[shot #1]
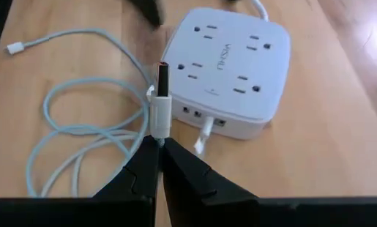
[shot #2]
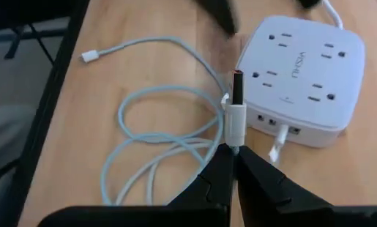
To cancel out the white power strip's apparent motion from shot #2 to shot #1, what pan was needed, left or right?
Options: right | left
left
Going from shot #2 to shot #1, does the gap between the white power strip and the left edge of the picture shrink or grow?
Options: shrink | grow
shrink
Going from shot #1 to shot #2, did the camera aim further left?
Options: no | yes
yes
